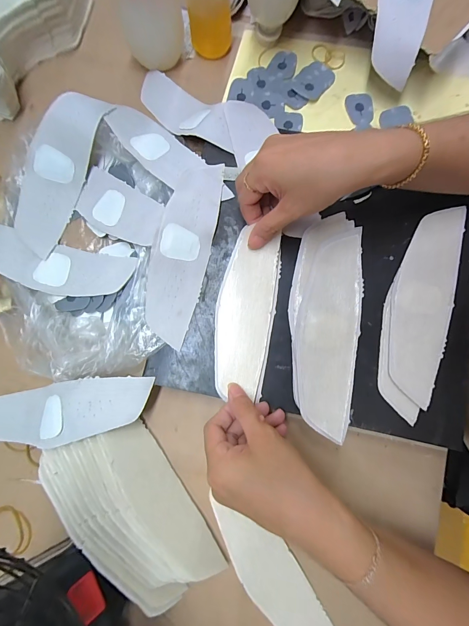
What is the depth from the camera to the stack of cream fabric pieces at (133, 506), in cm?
27.6
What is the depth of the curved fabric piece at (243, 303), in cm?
29.5
